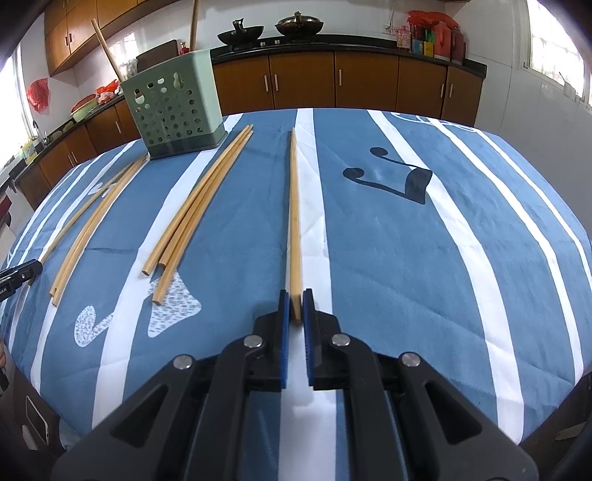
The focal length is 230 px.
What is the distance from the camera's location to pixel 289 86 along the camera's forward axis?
112.4 centimetres

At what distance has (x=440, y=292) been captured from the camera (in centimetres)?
12.3

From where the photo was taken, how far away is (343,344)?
7.1 centimetres

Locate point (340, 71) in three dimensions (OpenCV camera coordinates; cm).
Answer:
(26.8, -99.7, 104.9)

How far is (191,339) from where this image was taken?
0.116m

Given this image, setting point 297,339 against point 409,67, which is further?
point 409,67

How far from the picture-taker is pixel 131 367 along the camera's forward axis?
3.94 inches

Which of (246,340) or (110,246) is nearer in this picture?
(246,340)

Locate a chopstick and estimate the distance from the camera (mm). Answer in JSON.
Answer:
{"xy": [294, 207], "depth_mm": 178}

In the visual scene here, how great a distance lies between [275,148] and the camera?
0.860 feet

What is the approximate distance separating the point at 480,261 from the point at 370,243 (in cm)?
9.4

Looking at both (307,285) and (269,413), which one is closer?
(269,413)

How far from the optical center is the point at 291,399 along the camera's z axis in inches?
3.68

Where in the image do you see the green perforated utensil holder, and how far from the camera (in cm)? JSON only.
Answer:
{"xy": [174, 111], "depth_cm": 23.6}

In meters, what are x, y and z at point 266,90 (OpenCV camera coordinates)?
(-0.168, -0.898, 1.133)

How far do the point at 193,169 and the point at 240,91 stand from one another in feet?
3.983

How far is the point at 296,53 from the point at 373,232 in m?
1.328

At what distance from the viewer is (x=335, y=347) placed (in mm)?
71

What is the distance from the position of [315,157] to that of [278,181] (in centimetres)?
6.0
